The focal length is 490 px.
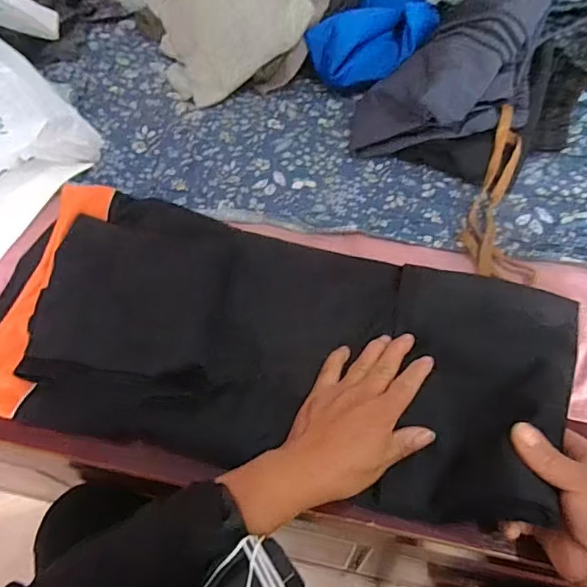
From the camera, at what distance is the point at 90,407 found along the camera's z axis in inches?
16.42

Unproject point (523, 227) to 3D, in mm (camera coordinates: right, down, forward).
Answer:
(236, -65, 506)

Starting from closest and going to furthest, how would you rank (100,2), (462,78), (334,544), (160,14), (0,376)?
(0,376) < (462,78) < (160,14) < (100,2) < (334,544)

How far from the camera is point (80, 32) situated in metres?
0.735

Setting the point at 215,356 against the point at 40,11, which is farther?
the point at 40,11

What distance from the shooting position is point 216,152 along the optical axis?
1.982ft

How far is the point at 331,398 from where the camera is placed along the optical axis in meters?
0.391

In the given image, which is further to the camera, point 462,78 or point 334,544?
point 334,544

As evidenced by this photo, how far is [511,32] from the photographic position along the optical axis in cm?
55.7

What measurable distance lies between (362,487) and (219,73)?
1.754 ft

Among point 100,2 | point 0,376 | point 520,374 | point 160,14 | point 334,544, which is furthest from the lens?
point 334,544

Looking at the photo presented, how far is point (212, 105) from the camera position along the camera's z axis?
0.653 meters

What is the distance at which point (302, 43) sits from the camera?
2.059ft

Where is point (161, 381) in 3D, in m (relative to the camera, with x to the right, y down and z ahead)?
(-0.112, 0.076, 0.419)

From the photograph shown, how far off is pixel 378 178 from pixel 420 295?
0.169 metres

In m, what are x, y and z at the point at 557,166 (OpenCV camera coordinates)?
(0.291, -0.138, 0.549)

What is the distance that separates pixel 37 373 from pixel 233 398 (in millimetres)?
180

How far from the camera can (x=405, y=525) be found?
1.197ft

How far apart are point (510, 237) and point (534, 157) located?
0.125 meters

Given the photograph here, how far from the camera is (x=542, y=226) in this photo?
19.87 inches

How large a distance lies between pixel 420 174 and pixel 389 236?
111 millimetres

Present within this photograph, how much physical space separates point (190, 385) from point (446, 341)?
0.733 feet

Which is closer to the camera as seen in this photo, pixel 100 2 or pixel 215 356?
pixel 215 356
